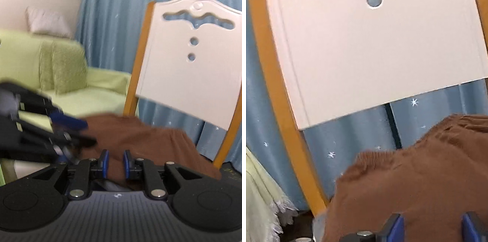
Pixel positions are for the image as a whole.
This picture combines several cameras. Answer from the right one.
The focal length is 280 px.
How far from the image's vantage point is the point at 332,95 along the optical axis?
422 mm

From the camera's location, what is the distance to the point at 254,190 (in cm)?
87.0

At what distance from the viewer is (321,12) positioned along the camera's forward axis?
39.9 centimetres

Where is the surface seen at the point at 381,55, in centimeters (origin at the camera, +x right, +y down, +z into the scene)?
(1.9, -9.8, 41.5)

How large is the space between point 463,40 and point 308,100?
0.252 m

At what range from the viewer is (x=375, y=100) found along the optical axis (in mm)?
427

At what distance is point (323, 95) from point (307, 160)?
103 mm

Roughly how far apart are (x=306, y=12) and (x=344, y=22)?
0.062 m

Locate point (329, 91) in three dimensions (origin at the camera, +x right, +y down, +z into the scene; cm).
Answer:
(-5.7, -4.4, 42.1)

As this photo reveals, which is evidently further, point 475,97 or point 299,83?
point 475,97

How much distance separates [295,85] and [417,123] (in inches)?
32.32

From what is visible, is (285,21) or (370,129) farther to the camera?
(370,129)

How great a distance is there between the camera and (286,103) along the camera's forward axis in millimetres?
411

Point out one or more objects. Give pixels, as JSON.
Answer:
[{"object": "folded brown garment", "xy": [443, 174]}]

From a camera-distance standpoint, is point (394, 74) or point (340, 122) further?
point (340, 122)

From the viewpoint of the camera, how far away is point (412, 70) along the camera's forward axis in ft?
1.377

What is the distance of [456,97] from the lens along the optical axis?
1304 mm

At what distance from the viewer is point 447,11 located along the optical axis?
1.306 ft
